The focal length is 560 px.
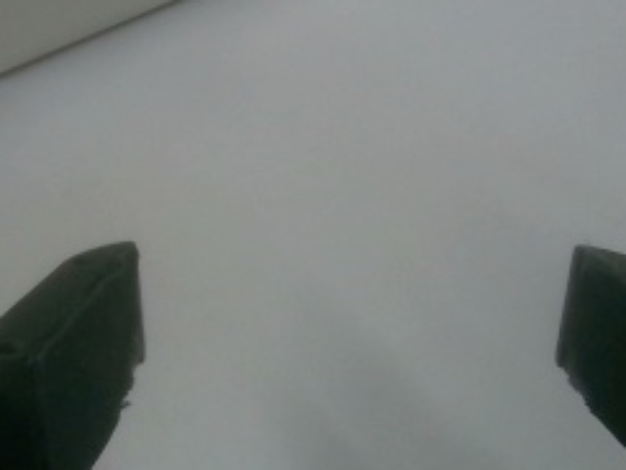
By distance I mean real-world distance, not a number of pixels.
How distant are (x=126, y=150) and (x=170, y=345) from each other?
0.380ft

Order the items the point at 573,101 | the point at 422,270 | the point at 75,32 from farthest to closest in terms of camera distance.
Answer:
the point at 75,32
the point at 573,101
the point at 422,270

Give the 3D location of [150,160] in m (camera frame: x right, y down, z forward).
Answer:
(-0.080, -0.036, 0.270)

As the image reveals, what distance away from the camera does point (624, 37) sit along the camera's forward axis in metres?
0.305

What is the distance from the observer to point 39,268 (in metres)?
0.233

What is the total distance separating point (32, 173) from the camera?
0.888 feet

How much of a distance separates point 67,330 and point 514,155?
0.741ft

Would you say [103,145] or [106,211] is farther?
[103,145]

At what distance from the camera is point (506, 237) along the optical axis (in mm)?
226

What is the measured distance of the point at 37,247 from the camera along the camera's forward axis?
0.240 m

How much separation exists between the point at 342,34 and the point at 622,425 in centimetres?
28.3

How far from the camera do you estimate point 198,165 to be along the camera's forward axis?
265 mm

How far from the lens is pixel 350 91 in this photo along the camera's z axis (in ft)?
0.962

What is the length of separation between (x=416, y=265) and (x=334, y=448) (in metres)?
0.078

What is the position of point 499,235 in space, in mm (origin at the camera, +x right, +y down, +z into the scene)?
(75, 0, 227)

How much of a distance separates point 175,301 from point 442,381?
10.4 centimetres

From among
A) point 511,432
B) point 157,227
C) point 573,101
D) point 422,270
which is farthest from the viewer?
point 573,101

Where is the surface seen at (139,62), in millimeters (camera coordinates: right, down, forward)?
(-101, -100, 323)

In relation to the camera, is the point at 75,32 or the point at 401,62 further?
the point at 75,32

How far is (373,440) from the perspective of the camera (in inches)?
7.06

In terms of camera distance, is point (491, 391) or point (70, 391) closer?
point (70, 391)

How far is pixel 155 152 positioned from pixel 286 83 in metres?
0.080

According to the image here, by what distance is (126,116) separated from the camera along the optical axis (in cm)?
29.2
